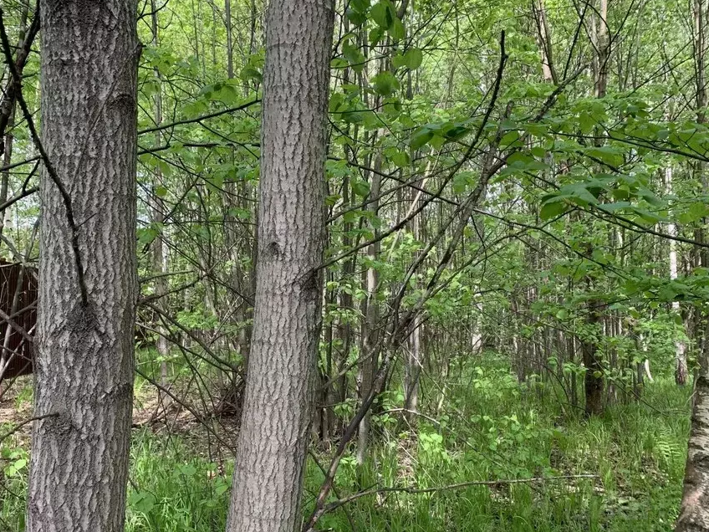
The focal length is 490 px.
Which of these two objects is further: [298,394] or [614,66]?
[614,66]

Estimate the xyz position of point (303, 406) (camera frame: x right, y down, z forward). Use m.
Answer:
(-0.13, 0.35, 1.21)

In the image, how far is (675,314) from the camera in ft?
11.9

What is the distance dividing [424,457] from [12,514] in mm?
3158

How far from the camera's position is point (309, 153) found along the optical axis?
4.03 feet

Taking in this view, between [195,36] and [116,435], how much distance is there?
19.6ft

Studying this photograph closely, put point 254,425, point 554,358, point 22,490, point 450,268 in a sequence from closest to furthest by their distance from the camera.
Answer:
1. point 254,425
2. point 22,490
3. point 554,358
4. point 450,268

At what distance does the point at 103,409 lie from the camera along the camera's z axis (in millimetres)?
990

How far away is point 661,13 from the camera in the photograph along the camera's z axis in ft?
24.9

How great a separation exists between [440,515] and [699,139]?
2.83 metres

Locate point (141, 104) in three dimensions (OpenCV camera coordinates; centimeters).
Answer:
(-258, -196, 580)

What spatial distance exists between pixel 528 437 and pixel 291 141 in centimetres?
368

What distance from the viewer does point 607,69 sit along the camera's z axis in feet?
17.9

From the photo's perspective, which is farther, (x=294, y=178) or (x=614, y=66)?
(x=614, y=66)

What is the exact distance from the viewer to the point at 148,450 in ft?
13.7

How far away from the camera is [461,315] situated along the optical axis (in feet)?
20.0

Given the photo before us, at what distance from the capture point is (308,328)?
1.20m

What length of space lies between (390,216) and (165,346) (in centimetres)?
450

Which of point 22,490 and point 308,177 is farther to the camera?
point 22,490

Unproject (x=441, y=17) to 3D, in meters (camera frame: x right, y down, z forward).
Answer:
(0.87, -2.49, 5.02)

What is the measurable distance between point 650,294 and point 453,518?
201cm

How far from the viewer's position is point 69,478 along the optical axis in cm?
97

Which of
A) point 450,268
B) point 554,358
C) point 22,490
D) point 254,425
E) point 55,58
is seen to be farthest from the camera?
point 450,268
